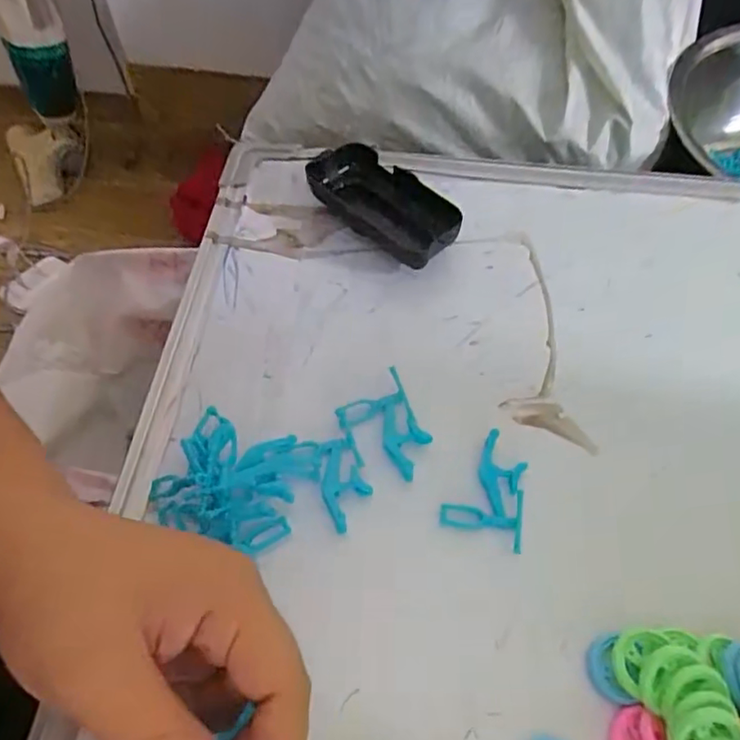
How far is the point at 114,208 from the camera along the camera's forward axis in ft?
4.330

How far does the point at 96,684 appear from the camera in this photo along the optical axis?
0.557 ft

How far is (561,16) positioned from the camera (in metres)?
0.680

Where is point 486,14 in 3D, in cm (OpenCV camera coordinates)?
(13.1, -39.4, 67.3)

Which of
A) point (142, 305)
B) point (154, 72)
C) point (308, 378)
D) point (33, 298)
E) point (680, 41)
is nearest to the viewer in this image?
point (308, 378)

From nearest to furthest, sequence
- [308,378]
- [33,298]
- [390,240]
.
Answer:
[308,378]
[390,240]
[33,298]

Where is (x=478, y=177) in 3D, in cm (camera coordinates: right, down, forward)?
(8.2, -14.3, 44.1)

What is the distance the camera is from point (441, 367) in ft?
1.117

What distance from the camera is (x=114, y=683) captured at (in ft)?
0.558

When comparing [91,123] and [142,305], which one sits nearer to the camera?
[142,305]

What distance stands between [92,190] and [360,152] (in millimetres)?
1104

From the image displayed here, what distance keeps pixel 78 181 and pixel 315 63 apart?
2.730 feet

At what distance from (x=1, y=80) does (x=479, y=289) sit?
4.075 ft

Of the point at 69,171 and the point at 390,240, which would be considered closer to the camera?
the point at 390,240

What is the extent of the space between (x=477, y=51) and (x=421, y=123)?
134mm

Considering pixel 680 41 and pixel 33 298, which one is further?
pixel 33 298

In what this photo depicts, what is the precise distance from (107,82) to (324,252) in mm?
1086

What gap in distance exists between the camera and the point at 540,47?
69.0 cm

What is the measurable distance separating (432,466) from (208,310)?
0.168 m

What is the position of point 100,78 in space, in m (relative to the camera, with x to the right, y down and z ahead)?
(-0.534, -0.575, 1.222)

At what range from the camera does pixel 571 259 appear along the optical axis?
384 mm

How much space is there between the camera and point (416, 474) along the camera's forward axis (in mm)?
295

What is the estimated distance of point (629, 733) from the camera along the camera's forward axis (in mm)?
228
